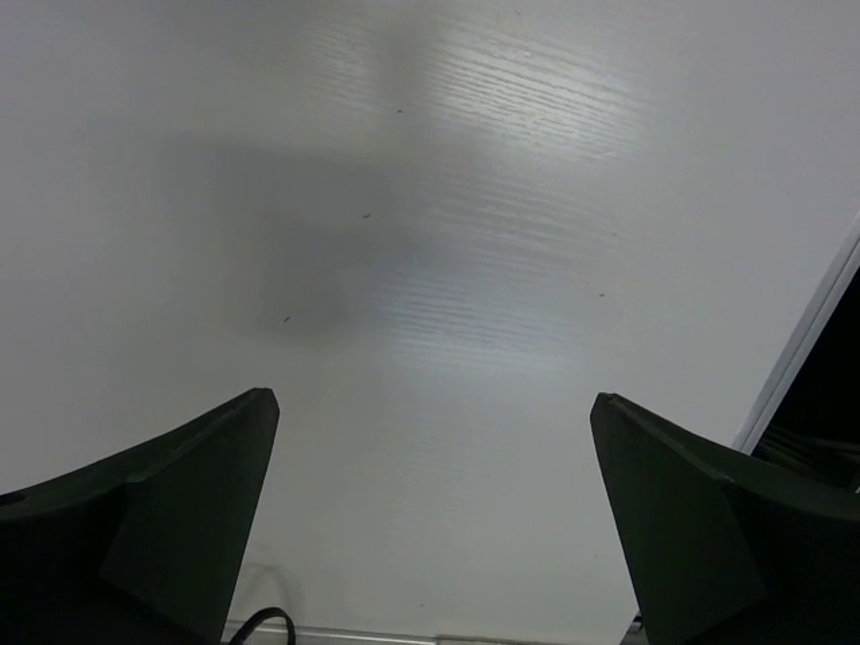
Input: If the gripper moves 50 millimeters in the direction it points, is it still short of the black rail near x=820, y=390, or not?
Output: yes
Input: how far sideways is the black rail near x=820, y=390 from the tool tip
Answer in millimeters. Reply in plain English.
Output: I need to move sideways to line up with the black rail near x=820, y=390, and the move is 226 millimeters to the right.
